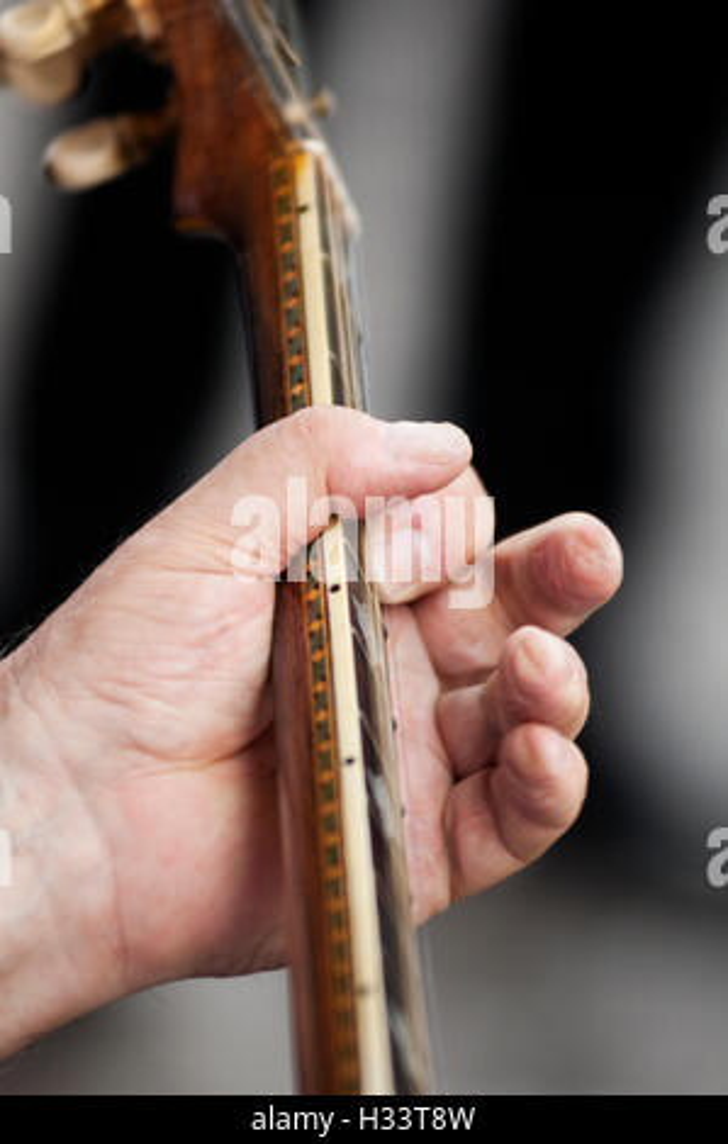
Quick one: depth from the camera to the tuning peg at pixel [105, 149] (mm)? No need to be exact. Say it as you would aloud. Four hundred ten millimetres.
